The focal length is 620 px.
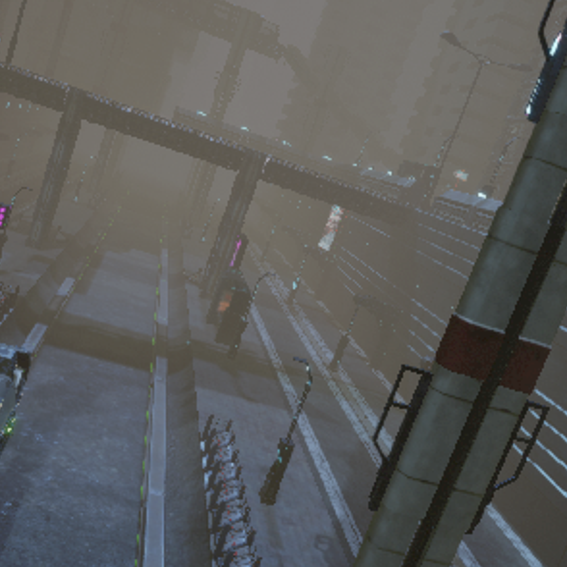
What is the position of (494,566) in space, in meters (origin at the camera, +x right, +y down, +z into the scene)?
(8.19, 10.98, 25.18)

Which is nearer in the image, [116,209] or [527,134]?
[527,134]

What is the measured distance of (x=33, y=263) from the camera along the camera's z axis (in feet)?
135

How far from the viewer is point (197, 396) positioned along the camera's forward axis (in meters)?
30.2

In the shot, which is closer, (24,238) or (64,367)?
(64,367)

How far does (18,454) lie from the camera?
22416mm

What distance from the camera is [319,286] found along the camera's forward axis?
2470 inches

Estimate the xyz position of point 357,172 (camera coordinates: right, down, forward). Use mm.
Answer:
(7723, -11893, 65359)

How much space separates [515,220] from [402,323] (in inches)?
1287

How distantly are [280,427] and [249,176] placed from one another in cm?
2409

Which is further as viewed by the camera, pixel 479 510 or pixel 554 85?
pixel 479 510

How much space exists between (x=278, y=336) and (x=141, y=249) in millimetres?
23080

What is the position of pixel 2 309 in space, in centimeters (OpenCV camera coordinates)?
(-1391, 123, 2987)

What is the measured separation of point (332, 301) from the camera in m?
60.4

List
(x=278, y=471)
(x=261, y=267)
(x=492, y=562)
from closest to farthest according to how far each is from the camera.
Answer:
(x=278, y=471), (x=492, y=562), (x=261, y=267)

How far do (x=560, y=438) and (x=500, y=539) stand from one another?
5008 millimetres

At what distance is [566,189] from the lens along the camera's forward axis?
42.2ft

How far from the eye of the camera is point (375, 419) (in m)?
36.0

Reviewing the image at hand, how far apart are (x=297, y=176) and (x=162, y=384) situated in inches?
849

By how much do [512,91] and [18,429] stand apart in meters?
72.9

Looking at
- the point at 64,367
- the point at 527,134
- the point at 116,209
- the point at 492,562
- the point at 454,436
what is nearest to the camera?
the point at 454,436

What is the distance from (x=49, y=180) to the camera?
143ft

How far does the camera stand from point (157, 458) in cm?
2424
